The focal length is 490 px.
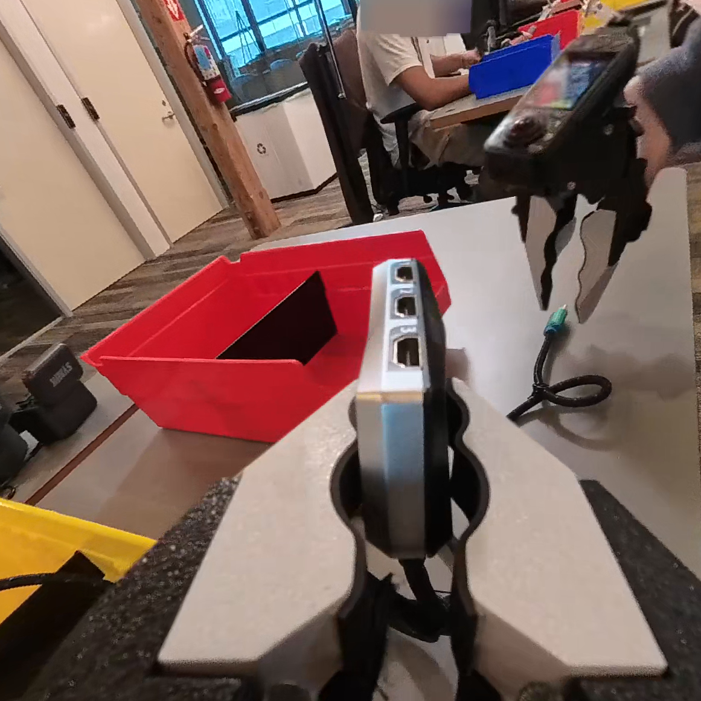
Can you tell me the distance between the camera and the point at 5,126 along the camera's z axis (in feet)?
13.281

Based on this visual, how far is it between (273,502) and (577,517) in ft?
0.180

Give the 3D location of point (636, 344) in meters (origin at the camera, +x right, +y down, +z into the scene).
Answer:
(0.239, -0.002, 0.383)

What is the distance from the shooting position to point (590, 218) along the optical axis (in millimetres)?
361

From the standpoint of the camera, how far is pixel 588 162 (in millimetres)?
341

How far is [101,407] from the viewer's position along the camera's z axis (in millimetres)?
657

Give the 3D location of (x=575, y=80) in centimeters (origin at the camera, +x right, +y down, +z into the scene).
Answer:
(13.4, -15.2, 30.1)

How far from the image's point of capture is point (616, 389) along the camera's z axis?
34.7 centimetres

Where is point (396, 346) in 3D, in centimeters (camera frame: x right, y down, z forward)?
(1.1, 0.1, 11.0)

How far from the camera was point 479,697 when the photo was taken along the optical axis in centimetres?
20.1

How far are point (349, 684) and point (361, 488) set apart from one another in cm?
19.5

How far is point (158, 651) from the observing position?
0.062 meters

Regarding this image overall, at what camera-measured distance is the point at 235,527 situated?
8.2cm

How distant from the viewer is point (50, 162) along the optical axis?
13.976 ft
